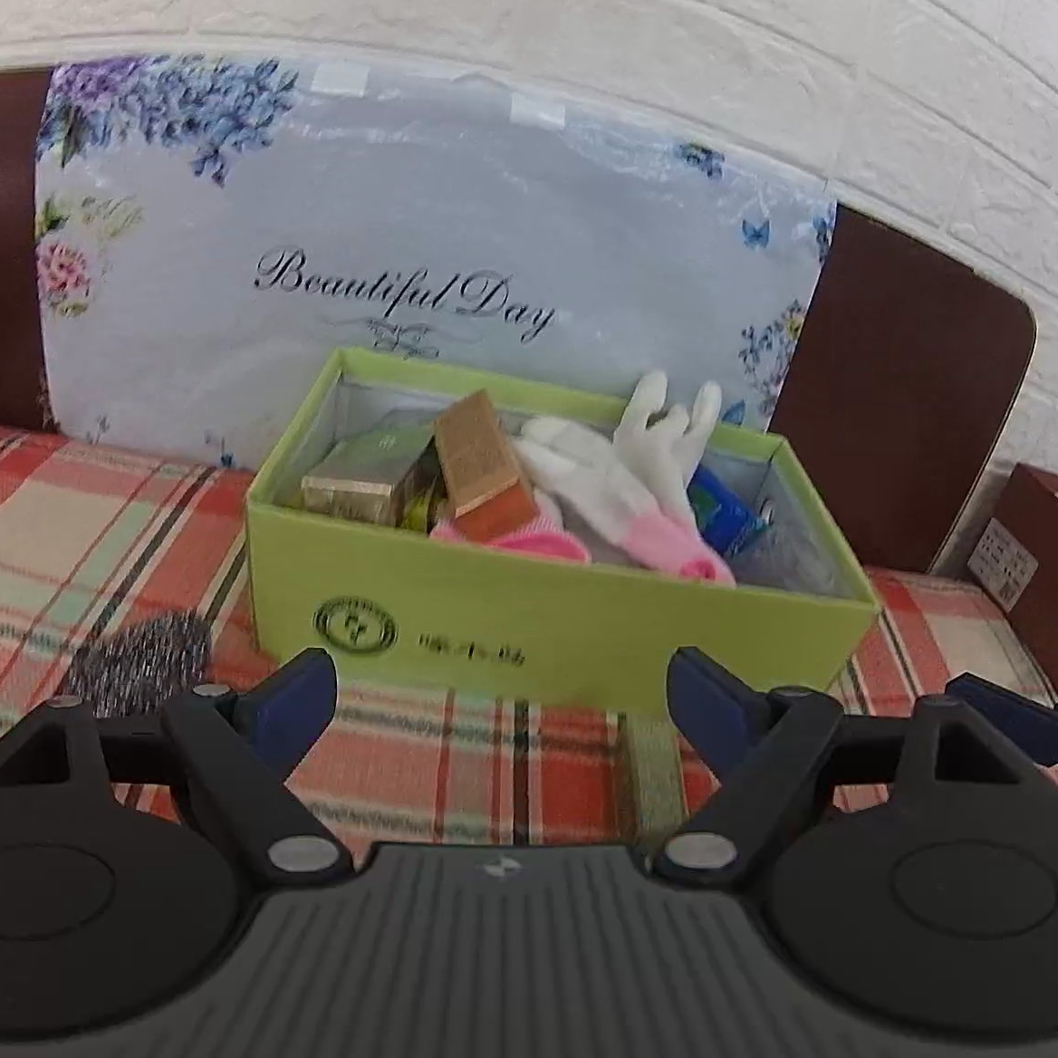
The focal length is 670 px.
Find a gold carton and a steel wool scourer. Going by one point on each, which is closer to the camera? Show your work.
Gold carton: at (484, 466), depth ≈ 28.8 cm
Steel wool scourer: at (144, 665), depth ≈ 22.6 cm
Depths: 22.6 < 28.8
Closer: steel wool scourer
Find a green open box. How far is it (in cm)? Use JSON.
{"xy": [556, 615], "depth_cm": 26.8}
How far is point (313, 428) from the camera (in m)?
0.323
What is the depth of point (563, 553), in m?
0.266
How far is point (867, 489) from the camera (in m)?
0.441
